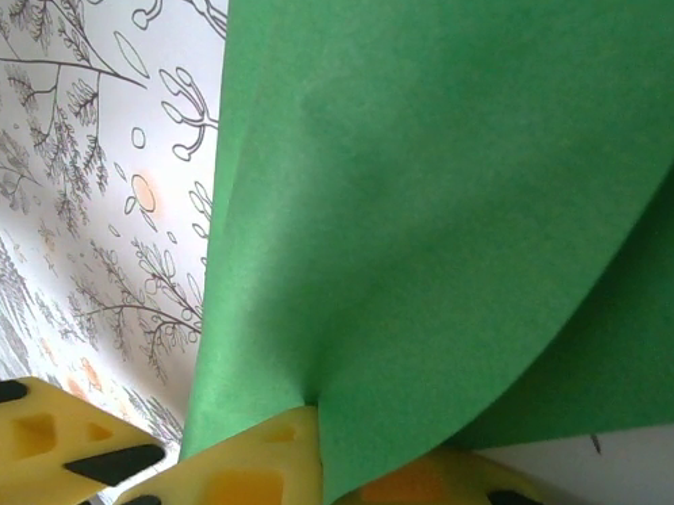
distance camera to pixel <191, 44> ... 79 mm
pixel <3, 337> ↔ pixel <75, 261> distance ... 303 mm
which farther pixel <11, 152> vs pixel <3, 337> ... pixel <3, 337>
